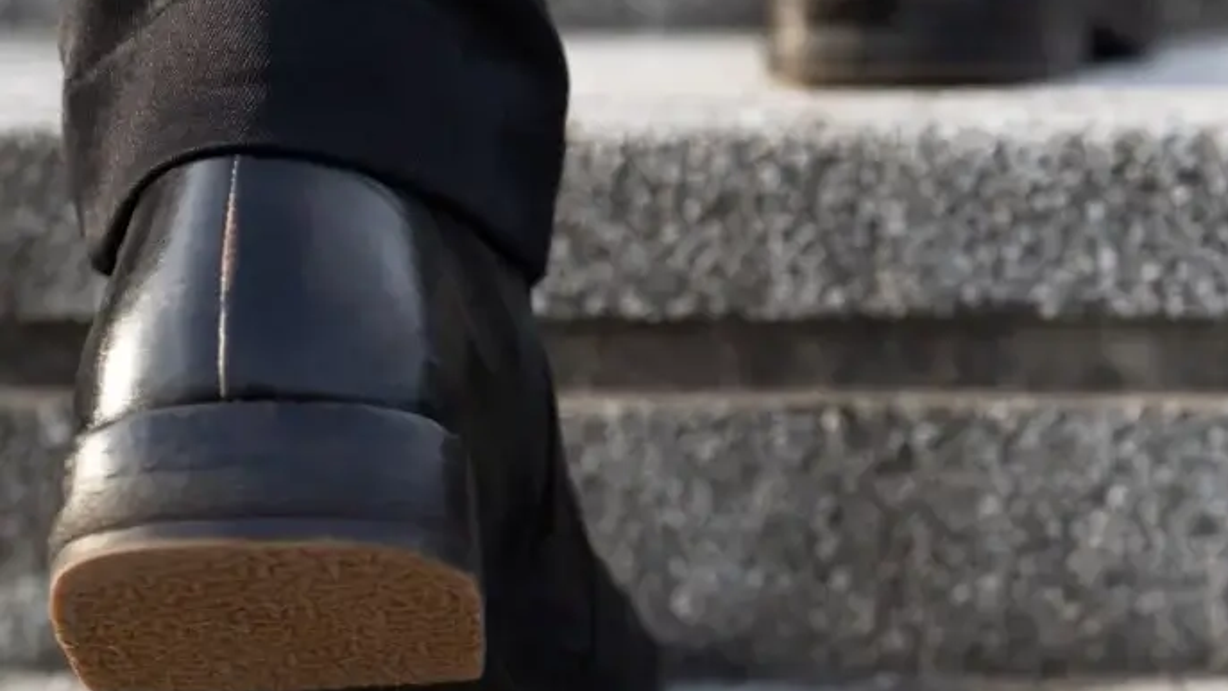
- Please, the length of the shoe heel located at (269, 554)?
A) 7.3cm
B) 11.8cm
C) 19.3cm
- A
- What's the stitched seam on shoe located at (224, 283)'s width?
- 0.2cm
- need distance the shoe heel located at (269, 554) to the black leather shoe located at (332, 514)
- 1.2cm
